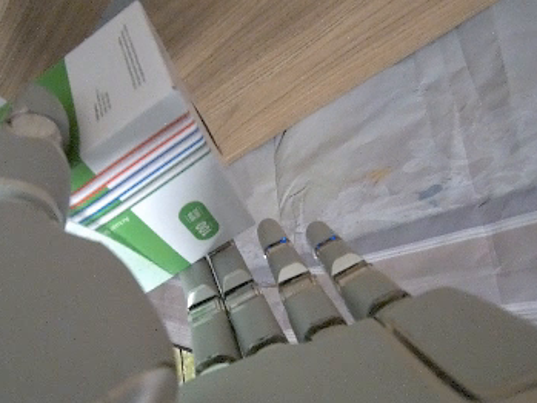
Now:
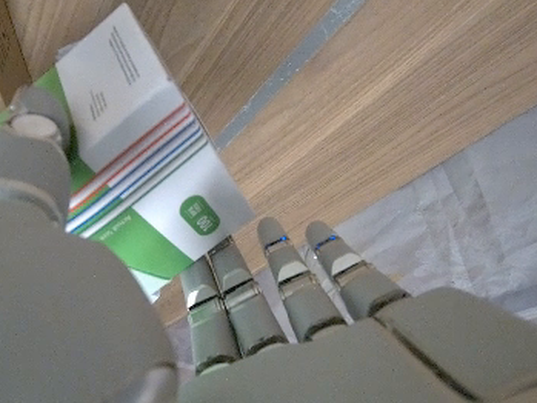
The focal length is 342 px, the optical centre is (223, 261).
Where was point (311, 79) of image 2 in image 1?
out of view
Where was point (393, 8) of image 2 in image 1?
out of view
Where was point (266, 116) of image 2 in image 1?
out of view
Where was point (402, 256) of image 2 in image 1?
[391, 148]
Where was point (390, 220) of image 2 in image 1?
[381, 104]
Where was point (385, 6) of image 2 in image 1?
out of view
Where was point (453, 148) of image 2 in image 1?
[477, 4]
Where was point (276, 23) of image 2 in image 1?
out of view
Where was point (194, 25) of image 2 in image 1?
out of view
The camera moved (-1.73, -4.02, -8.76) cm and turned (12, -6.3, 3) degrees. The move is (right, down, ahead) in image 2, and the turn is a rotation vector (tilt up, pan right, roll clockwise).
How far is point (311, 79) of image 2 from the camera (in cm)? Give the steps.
Match in image 1: out of view, so can't triangulate
Depth ≈ 33.4 cm
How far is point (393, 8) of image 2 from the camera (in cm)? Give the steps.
Match in image 1: out of view, so can't triangulate
Depth ≈ 28.6 cm
